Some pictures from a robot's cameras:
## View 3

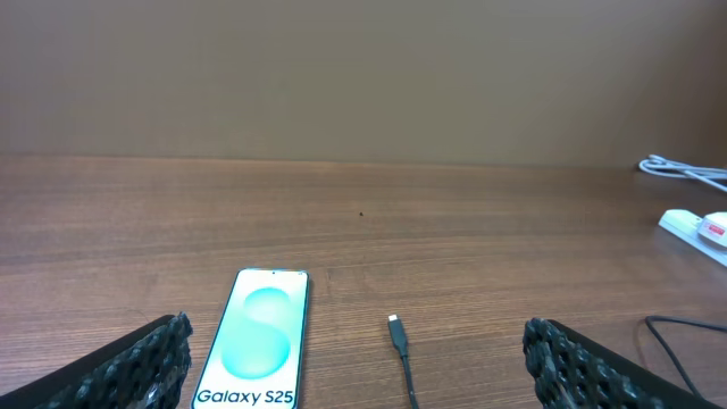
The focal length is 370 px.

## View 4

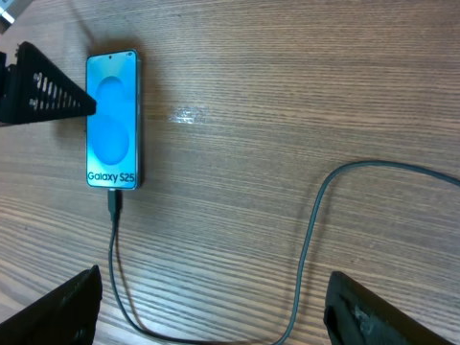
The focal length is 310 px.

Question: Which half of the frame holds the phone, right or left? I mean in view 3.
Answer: Left.

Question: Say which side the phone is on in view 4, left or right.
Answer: Left.

